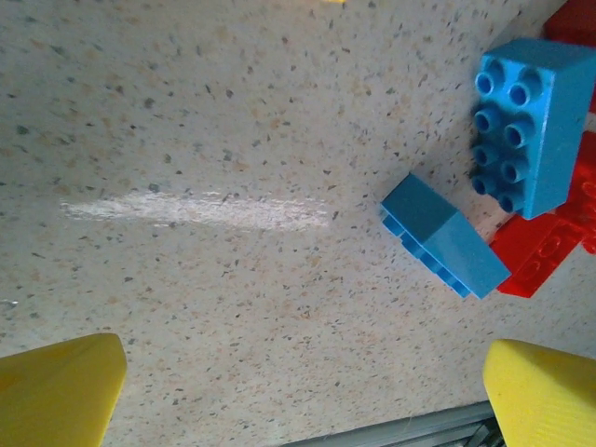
Measured at the fingertips, my distance to the blue lego located at x=435, y=232 is 7.3 cm.
